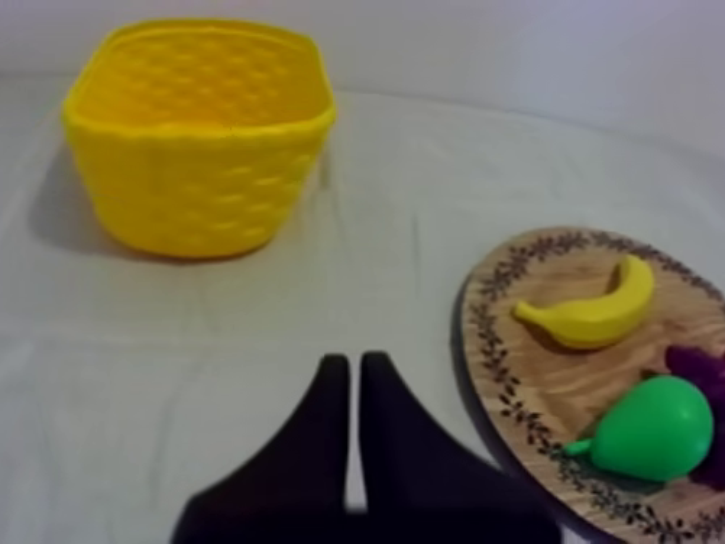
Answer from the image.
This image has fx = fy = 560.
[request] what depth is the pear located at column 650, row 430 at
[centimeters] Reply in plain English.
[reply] From the lens, the pear located at column 650, row 430 is about 29.4 cm away.
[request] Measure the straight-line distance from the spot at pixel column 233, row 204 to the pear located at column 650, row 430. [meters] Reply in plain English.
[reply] The 3D distance between the spot at pixel column 233, row 204 and the pear located at column 650, row 430 comes to 0.306 m.
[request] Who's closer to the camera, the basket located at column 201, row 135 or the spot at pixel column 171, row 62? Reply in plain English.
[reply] Checking the basket located at column 201, row 135 against the spot at pixel column 171, row 62, the one with less depth is the basket located at column 201, row 135.
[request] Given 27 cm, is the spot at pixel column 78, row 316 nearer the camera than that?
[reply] no
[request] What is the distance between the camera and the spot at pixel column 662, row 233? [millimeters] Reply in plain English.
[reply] Seen from the camera, the spot at pixel column 662, row 233 lies at a depth of 564 mm.
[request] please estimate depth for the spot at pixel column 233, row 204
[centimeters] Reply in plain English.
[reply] The camera sees the spot at pixel column 233, row 204 at a depth of 37.2 cm.
